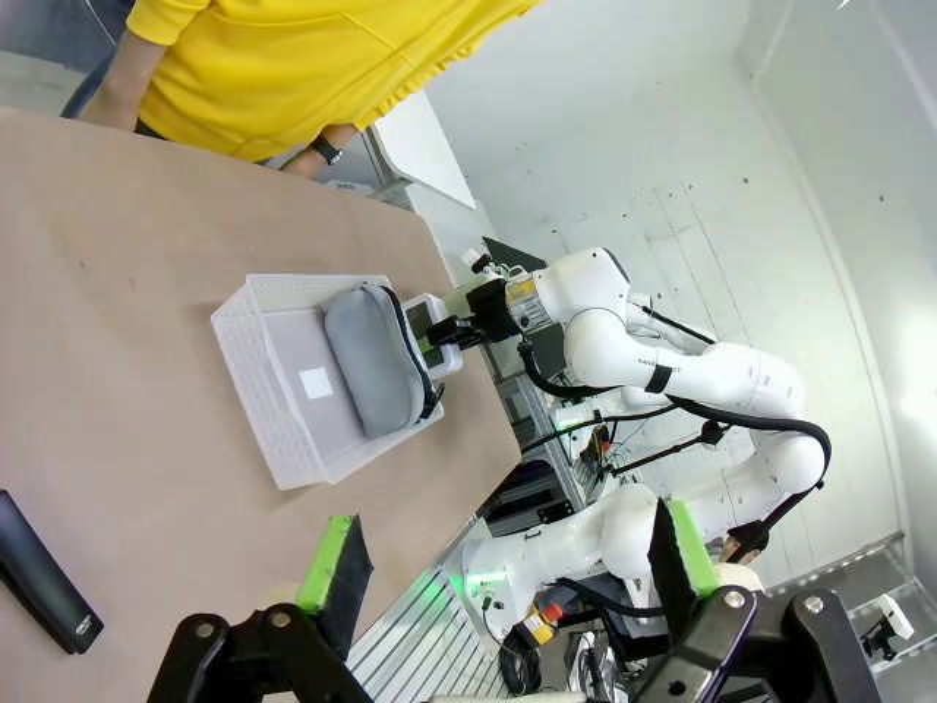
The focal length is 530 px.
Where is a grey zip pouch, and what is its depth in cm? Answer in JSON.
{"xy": [374, 359], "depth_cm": 65.3}
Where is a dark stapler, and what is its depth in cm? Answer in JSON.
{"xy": [44, 579], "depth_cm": 22.5}
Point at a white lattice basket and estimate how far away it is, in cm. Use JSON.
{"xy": [278, 403], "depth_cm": 47.6}
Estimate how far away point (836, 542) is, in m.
2.48
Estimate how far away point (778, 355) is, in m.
2.63
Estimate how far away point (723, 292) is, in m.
2.74
